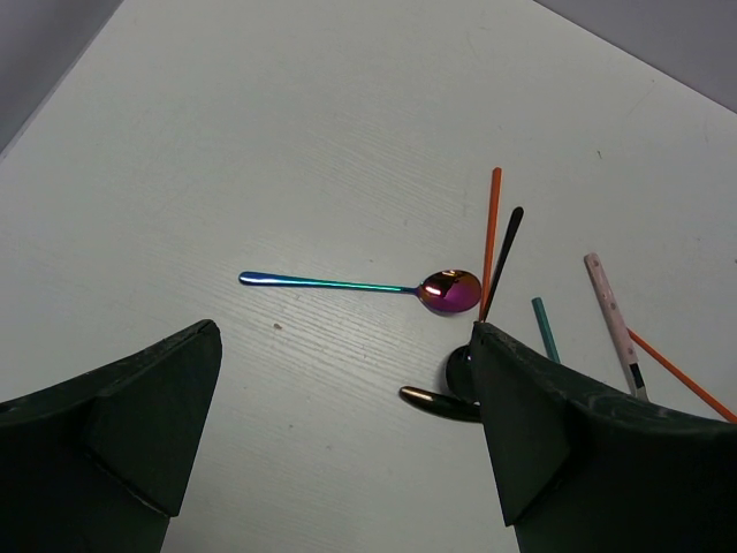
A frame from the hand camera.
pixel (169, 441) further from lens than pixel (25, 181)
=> no
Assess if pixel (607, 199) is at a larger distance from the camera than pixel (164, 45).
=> yes
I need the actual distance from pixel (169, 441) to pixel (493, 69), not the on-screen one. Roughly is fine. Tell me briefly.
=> Approximately 52 cm.
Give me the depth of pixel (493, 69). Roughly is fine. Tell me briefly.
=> Looks like 50 cm.
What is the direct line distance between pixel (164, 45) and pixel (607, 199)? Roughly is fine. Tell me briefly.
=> About 48 cm.
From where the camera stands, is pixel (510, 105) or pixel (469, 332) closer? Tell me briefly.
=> Pixel (469, 332), it seems.
